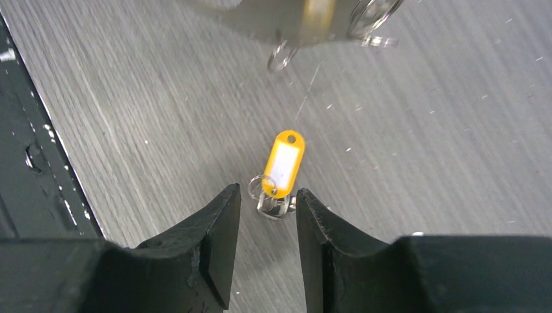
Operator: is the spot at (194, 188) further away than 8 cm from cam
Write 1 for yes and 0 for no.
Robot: 1
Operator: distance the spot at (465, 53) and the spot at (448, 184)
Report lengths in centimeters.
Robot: 11.4
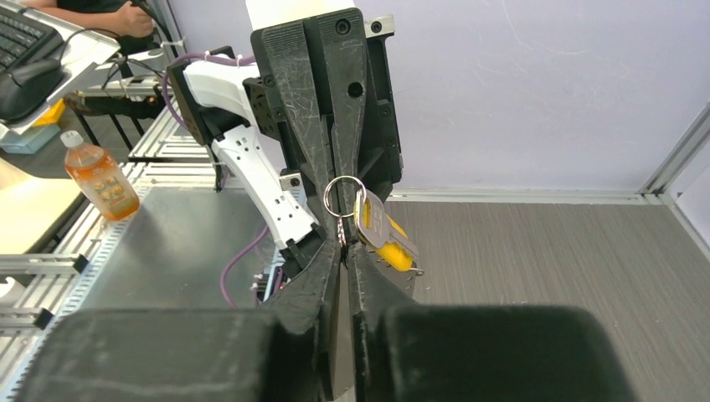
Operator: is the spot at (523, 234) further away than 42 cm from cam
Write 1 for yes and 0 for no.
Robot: 1
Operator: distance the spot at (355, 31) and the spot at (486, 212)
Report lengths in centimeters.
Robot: 67.5
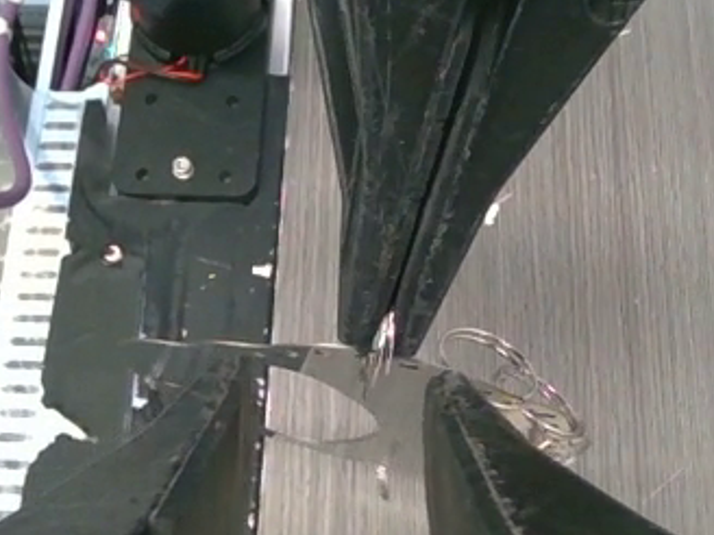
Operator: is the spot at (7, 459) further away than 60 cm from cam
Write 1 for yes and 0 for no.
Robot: 0
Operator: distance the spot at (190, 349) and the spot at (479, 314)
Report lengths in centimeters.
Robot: 13.3
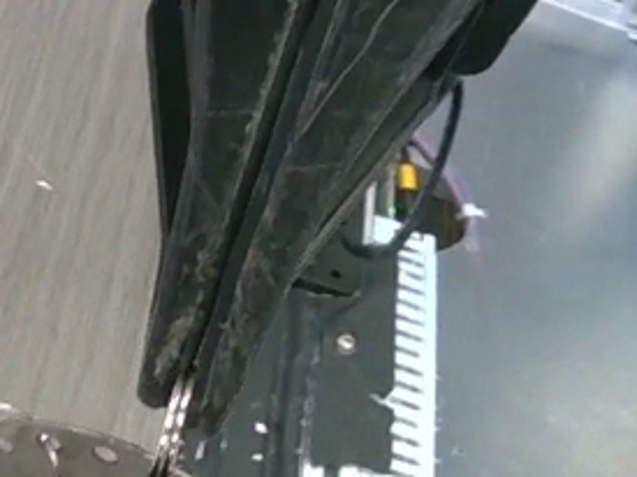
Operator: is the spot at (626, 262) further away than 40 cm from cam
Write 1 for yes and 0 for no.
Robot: 1
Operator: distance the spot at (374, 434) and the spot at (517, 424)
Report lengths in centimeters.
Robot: 8.8
